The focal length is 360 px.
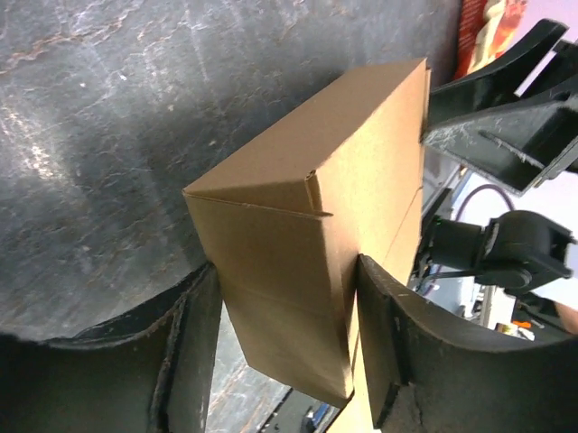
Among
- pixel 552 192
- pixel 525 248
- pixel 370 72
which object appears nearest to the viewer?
pixel 370 72

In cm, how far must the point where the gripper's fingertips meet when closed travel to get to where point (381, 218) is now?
5.3

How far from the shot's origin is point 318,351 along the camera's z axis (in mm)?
131

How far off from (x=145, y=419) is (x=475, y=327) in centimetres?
7.0

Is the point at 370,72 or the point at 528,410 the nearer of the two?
the point at 528,410

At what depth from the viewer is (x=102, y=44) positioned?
119 millimetres

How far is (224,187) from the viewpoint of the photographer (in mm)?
112

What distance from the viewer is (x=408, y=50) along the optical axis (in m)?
0.331

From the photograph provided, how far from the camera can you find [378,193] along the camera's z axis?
0.530 feet

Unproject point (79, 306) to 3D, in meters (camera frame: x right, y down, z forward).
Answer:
(-0.079, 0.033, 0.129)

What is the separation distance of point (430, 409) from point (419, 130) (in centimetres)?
19.2

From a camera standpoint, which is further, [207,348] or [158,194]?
[158,194]

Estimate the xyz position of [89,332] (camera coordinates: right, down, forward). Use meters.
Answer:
(-0.041, 0.023, 0.071)

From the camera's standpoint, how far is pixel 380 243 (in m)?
0.174

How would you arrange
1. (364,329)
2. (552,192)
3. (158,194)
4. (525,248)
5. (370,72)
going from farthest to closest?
(552,192) → (525,248) → (370,72) → (158,194) → (364,329)

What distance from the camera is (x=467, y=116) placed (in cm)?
22.7

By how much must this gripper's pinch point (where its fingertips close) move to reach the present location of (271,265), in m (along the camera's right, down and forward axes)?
(-0.005, -0.003, -0.031)

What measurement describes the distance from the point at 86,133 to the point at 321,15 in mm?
158

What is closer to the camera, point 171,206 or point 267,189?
point 267,189

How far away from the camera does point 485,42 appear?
15.60 inches

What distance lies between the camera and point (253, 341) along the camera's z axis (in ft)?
0.490

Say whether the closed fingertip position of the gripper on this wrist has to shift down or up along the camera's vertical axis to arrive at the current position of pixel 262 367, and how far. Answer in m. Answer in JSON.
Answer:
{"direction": "down", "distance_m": 0.048}

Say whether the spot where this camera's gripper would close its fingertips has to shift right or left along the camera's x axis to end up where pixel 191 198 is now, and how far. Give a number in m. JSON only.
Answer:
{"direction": "left", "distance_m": 0.032}

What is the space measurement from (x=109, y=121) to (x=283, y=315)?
94 millimetres

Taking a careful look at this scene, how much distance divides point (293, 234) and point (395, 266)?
0.416 ft

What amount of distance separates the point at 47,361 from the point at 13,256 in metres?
0.087

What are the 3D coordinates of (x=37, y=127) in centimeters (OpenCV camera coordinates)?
(-8.0, -2.8, 10.9)
